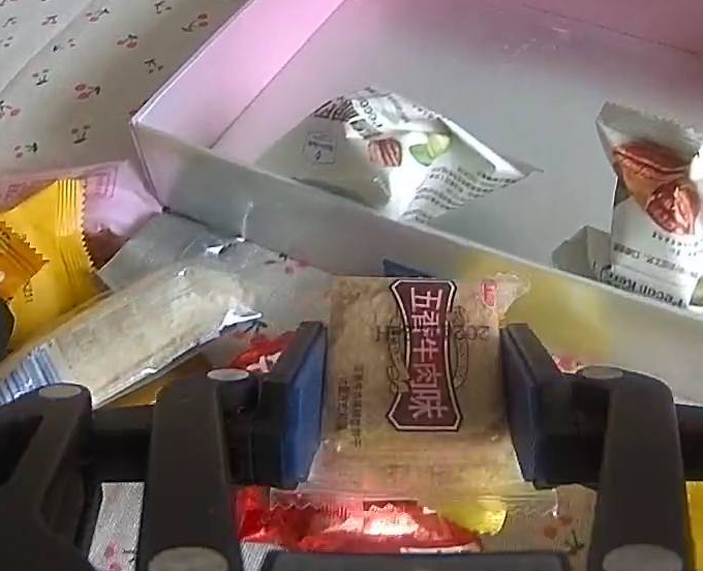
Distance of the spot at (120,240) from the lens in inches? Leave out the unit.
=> 11.6
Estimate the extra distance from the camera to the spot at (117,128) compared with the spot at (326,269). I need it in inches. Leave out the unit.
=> 3.0
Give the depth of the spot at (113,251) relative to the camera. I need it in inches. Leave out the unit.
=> 11.5
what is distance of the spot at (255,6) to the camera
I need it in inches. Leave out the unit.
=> 12.9
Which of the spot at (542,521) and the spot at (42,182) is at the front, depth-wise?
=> spot at (542,521)
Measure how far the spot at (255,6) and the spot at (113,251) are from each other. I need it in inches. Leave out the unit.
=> 5.0
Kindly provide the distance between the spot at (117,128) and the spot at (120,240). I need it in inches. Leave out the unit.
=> 3.8
